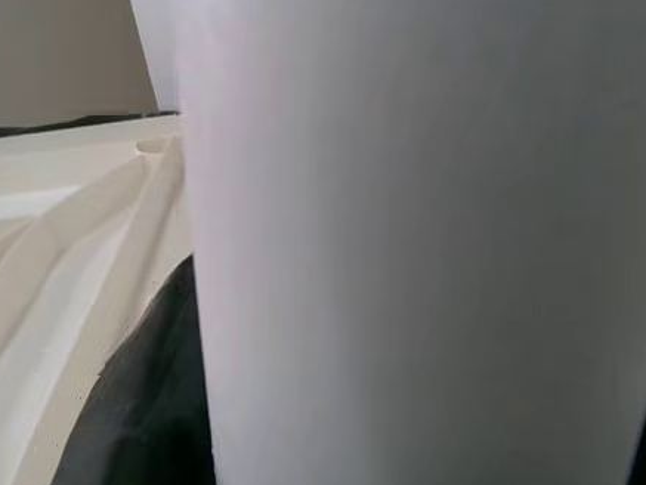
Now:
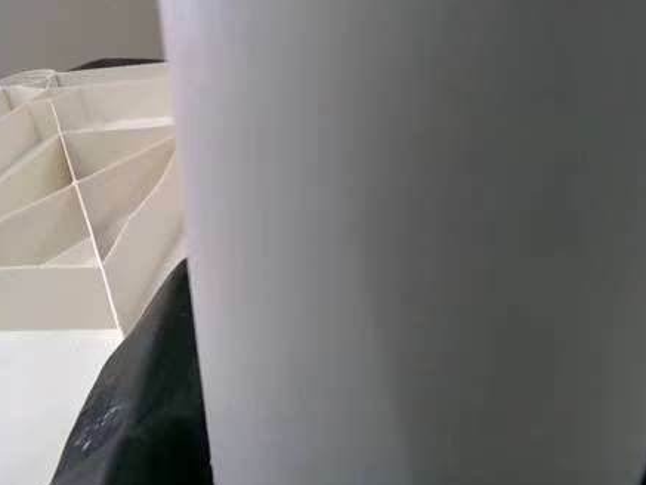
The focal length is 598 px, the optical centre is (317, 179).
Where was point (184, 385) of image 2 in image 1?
on the gripper
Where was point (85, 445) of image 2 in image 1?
on the gripper
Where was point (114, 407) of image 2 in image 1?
on the gripper
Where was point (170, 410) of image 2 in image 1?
on the gripper
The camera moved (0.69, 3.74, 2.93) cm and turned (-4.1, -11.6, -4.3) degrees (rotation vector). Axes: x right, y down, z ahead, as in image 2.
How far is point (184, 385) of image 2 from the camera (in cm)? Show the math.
Same point in image 1: it moves with the camera, so can't triangulate
Depth by eye ≈ 6.3 cm
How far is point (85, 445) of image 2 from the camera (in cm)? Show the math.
Same point in image 1: it moves with the camera, so can't triangulate
Depth by eye ≈ 5.9 cm
